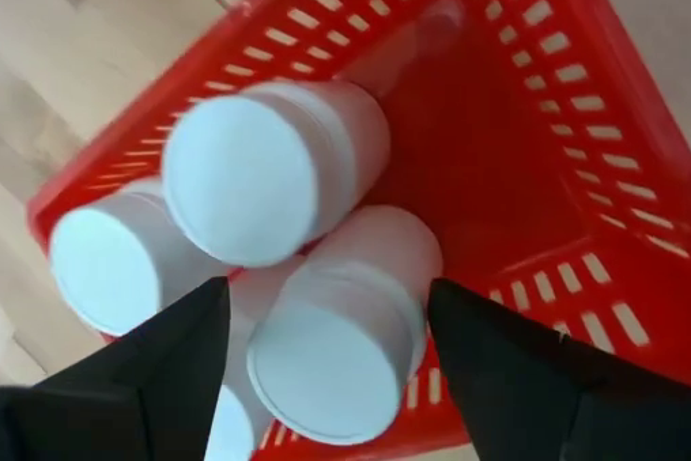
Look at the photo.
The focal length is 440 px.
Which way should you move, and how far in each direction, so you point directly at the basket at (546, 173)? (in mm) Number only. Use signs: + is left and down. [-66, -24]
How much does the wrist need to advance for the fingertips to be even with the basket at (546, 173)? (in mm) Number only. 31
